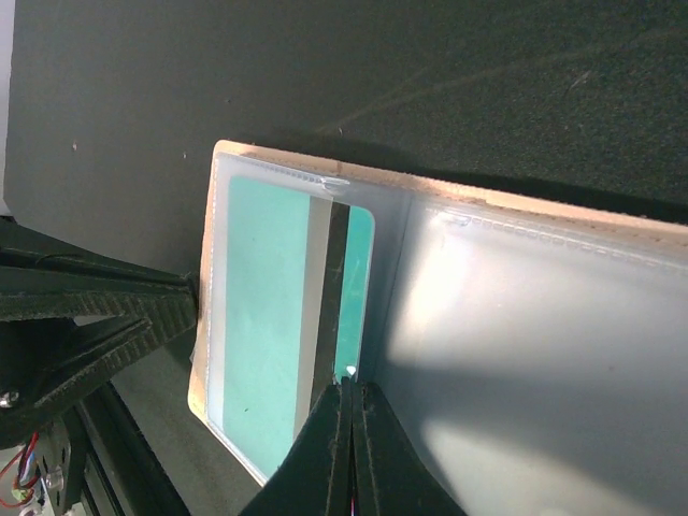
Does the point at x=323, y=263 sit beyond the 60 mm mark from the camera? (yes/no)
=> Yes
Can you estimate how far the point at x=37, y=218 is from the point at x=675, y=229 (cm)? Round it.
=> 43 cm
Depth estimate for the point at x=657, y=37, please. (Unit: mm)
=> 66 mm
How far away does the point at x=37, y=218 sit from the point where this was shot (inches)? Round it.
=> 14 in
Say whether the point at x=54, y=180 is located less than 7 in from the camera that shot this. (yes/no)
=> No
